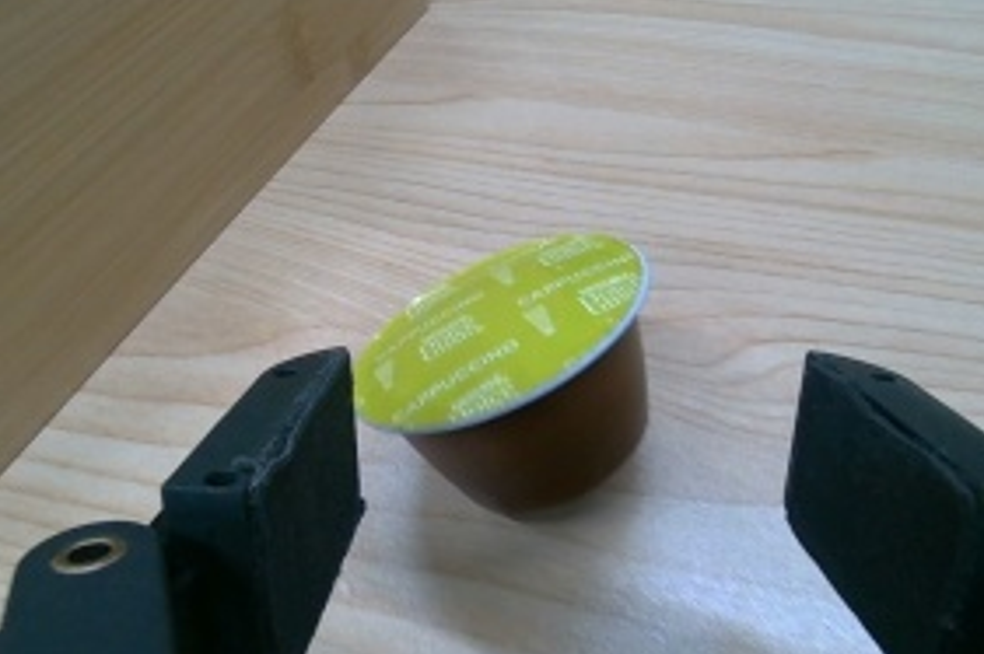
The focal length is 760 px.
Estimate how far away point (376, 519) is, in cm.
14.5
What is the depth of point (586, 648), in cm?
12.6
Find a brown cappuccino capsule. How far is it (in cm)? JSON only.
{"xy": [502, 368], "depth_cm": 11.0}
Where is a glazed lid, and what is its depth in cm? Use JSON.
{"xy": [523, 320], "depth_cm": 11.7}
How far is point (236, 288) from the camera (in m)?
0.189
